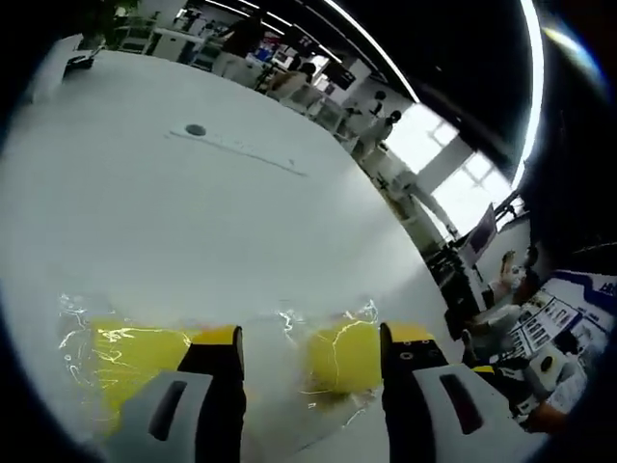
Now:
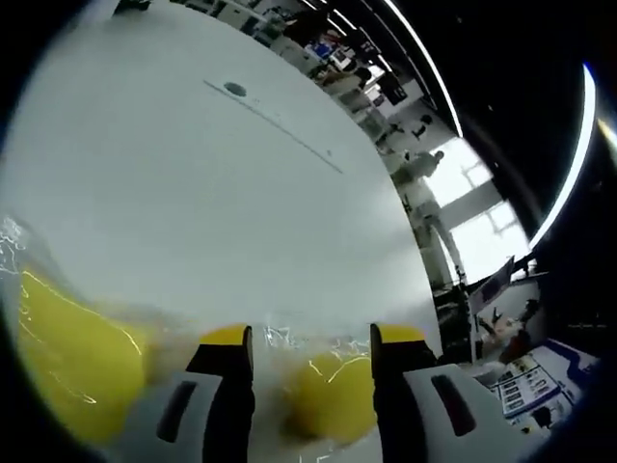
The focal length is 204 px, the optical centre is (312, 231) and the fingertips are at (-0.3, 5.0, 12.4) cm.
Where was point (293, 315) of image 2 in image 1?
[294, 300]
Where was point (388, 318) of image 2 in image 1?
[382, 290]
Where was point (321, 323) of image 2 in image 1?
[321, 303]
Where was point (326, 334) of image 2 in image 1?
[330, 312]
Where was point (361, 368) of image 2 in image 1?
[361, 330]
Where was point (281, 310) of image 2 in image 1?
[283, 298]
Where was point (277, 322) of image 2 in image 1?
[285, 308]
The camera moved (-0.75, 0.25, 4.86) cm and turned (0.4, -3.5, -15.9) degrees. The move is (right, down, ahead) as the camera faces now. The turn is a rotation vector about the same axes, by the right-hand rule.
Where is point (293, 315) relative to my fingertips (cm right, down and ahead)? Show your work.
Match in image 1: (294, 300)
Lens distortion: too large to triangulate
Depth by eye ≈ 15.7 cm
Right of the camera ≈ -1.5 cm
Down from the camera ≈ 6.9 cm
From the fingertips = (right, down, depth) - fingertips = (-1.5, 6.9, 15.7) - (-0.3, 5.0, 12.4) = (-1.2, 1.9, 3.3) cm
Is that point where the fingertips would close? no
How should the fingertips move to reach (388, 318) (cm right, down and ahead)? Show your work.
Match in image 1: (382, 290)
Lens distortion: too large to triangulate
Depth by eye ≈ 27.6 cm
Right of the camera ≈ 11.7 cm
Down from the camera ≈ 13.3 cm
From the fingertips = (right, down, depth) - fingertips = (11.7, 13.3, 27.6) - (-0.3, 5.0, 12.4) = (12.0, 8.3, 15.2) cm
Is that point where the fingertips would close? no
